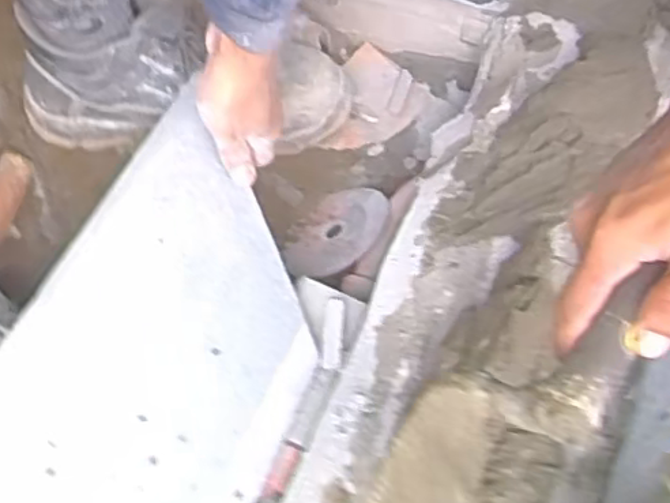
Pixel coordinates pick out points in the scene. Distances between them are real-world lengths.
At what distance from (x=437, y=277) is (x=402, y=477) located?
0.226 m

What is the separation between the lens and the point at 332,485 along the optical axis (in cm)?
48.5

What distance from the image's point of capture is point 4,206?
28.20 inches

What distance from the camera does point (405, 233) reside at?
0.574 m

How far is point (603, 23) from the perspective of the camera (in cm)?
66.3

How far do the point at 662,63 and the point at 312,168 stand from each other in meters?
0.317

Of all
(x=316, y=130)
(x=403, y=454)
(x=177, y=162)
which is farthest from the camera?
(x=316, y=130)

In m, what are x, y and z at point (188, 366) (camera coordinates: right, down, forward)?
(-0.100, 0.078, 0.532)

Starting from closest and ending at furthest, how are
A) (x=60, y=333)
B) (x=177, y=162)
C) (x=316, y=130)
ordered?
1. (x=60, y=333)
2. (x=177, y=162)
3. (x=316, y=130)

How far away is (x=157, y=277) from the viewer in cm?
56.9

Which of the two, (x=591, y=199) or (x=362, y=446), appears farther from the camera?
(x=362, y=446)

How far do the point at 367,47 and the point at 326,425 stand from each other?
1.348 feet

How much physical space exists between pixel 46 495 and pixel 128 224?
202mm

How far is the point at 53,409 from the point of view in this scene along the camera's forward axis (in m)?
0.514

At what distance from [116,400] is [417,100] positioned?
39.6 centimetres

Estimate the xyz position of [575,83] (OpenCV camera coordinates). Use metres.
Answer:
(0.190, -0.133, 0.611)

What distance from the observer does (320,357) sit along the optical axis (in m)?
0.553

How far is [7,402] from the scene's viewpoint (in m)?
0.517

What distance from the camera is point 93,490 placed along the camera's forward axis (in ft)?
1.617

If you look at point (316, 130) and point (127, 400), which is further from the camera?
point (316, 130)

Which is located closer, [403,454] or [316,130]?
[403,454]

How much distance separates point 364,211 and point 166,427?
0.259m

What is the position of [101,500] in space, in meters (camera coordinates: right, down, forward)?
(-0.147, 0.157, 0.493)
